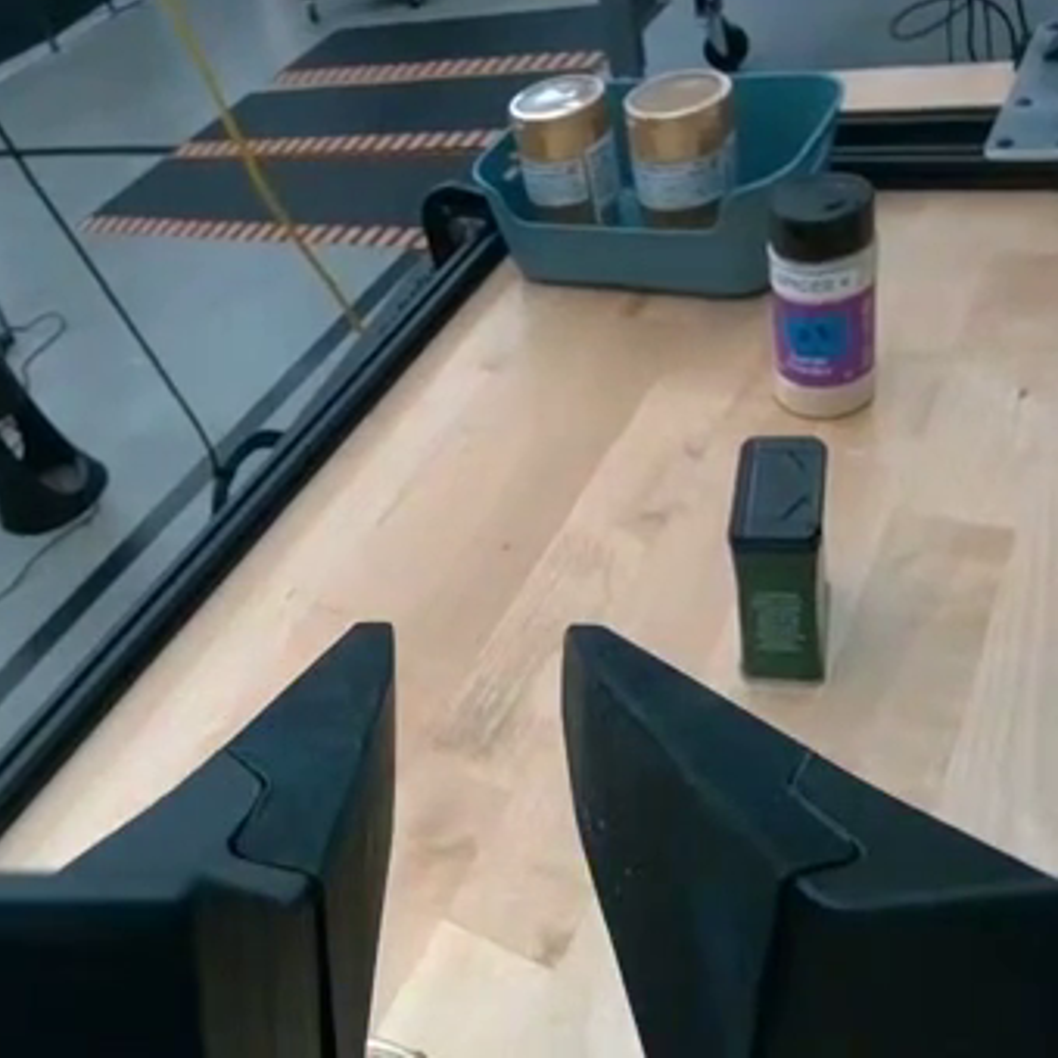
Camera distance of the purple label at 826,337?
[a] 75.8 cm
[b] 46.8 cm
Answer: b
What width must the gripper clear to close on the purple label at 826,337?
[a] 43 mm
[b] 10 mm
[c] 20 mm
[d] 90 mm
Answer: a
